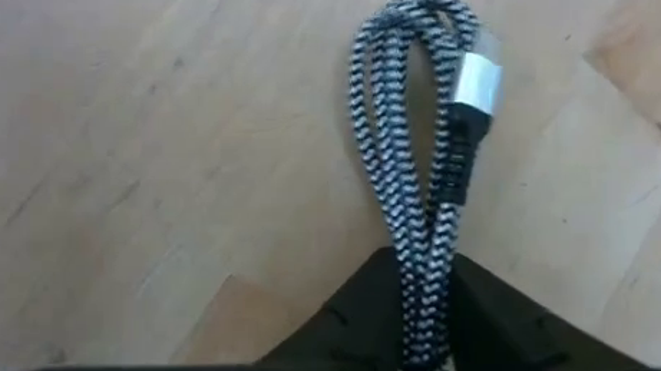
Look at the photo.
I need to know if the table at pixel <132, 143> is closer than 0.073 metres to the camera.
No

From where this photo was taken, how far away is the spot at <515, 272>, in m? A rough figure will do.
Approximately 0.11 metres.

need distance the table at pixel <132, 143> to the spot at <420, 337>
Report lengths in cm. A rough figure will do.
About 7 centimetres.

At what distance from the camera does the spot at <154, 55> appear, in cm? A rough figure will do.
10 centimetres or so.

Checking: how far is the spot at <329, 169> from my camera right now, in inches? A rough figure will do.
Its depth is about 4 inches.

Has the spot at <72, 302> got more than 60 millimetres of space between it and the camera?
Yes

